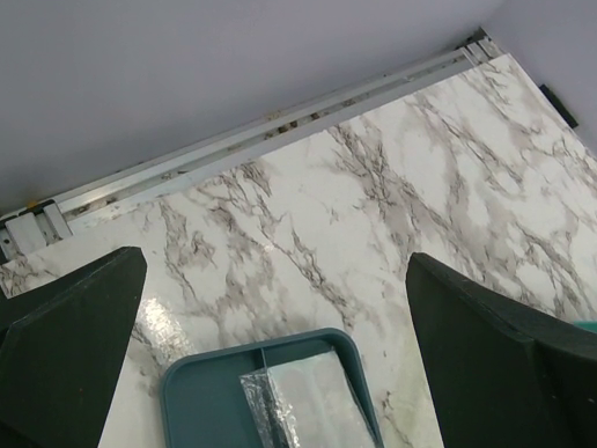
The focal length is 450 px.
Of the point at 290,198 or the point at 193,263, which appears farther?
the point at 290,198

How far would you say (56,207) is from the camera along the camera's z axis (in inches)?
14.83

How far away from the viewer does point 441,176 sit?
0.521 meters

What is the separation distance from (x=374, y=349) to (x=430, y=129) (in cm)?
27.9

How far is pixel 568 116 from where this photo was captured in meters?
0.655

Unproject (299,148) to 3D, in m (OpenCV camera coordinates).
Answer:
(0.000, -0.078, 0.465)

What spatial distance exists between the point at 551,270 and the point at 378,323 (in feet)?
0.798

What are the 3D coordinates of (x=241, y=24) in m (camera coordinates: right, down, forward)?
(-0.045, -0.156, 0.349)

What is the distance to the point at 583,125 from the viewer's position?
2.139 feet

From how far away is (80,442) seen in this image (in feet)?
0.353

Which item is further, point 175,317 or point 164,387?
point 175,317

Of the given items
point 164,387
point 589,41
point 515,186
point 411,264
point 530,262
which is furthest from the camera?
point 589,41

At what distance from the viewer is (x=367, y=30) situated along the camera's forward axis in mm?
480

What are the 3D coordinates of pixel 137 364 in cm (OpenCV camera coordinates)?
(-12.0, 10.4, 33.7)

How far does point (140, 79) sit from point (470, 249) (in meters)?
0.370

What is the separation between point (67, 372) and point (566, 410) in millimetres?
96

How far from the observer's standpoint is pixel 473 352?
0.313 ft

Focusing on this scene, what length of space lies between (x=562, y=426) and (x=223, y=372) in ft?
1.040

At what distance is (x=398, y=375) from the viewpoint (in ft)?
1.336

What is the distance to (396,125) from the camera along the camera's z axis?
20.76 inches

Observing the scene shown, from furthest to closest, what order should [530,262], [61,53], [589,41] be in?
[589,41] → [530,262] → [61,53]

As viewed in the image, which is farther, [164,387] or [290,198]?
[290,198]

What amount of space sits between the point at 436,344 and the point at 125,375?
279 mm
